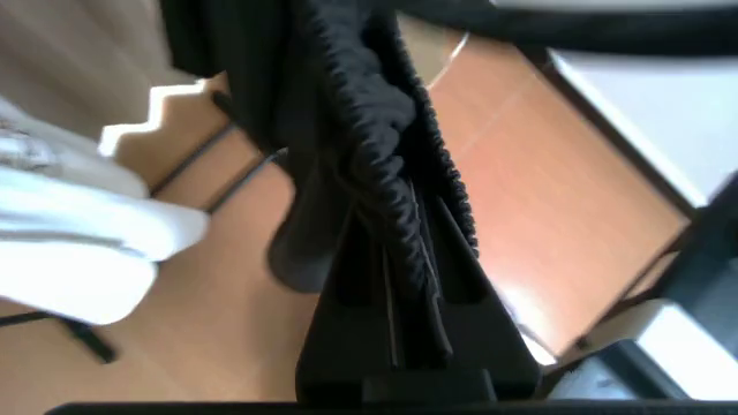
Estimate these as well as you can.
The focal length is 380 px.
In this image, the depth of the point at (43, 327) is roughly 102.6 centimetres.
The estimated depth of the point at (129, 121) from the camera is 108.5 centimetres.
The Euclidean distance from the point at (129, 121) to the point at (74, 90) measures 25.5 centimetres.
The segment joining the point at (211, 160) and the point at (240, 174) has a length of 10.2 centimetres.
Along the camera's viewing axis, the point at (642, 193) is 142.7 centimetres out.
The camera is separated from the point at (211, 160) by 117.7 centimetres.
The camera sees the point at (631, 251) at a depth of 136.6 centimetres.
